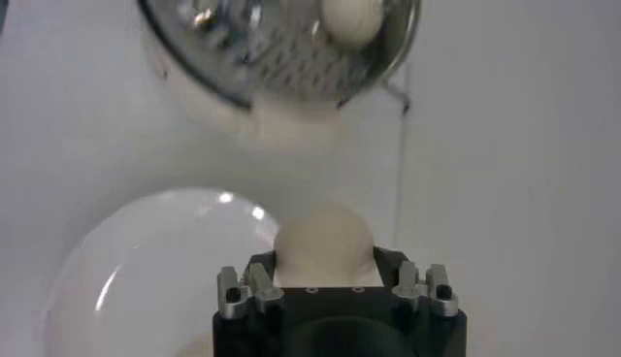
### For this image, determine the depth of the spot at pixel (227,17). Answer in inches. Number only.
12.9

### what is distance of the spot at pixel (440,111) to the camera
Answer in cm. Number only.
55.8

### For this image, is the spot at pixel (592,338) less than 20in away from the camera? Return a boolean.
True

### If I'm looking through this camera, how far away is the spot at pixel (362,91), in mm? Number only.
327

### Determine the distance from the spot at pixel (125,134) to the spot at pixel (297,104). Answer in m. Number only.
0.253

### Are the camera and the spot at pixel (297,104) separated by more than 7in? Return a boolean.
True

